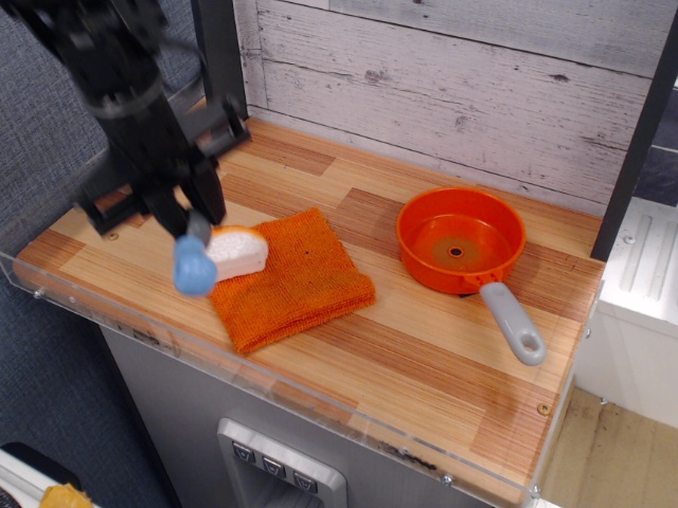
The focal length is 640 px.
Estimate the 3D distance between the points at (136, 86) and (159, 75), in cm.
1.8
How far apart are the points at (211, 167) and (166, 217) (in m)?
0.038
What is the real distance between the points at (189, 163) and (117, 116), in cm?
6.5
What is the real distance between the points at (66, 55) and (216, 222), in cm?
13.6
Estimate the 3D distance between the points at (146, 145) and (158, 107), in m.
0.021
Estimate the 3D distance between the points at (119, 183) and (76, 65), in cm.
6.8
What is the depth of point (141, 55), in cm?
30.1
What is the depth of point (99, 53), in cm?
28.6
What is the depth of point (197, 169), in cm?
35.9
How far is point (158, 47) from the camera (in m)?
0.305
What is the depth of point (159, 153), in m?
0.338
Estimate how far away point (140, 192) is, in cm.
35.1
